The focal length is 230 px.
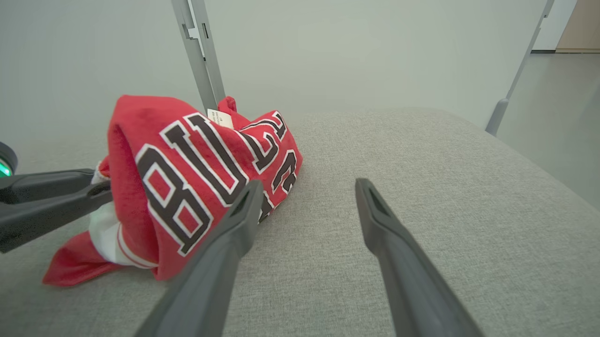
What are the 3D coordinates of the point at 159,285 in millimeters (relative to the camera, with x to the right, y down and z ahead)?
(-107, 91, 174)

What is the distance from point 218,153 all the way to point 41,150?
0.424 meters

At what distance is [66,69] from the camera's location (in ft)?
2.052

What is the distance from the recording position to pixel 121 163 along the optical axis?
0.404 feet

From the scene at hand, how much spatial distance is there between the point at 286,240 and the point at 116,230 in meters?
0.126

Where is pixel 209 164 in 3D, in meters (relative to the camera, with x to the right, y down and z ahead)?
(-0.058, -0.002, 0.148)

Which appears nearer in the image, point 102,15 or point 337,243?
point 337,243

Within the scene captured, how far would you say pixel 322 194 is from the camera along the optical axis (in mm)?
244

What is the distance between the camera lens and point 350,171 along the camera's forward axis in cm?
27.6

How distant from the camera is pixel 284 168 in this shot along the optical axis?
20.6 centimetres

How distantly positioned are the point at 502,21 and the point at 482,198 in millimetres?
746

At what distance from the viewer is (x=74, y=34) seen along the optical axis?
1.903ft

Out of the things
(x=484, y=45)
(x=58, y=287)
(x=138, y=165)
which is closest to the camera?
(x=138, y=165)

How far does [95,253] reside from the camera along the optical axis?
17.7cm

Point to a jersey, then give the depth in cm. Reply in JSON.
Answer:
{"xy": [181, 168], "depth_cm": 13.5}

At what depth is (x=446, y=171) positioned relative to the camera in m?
0.276

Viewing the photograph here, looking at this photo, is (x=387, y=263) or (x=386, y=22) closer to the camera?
(x=387, y=263)

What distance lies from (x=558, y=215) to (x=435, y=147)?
0.145m
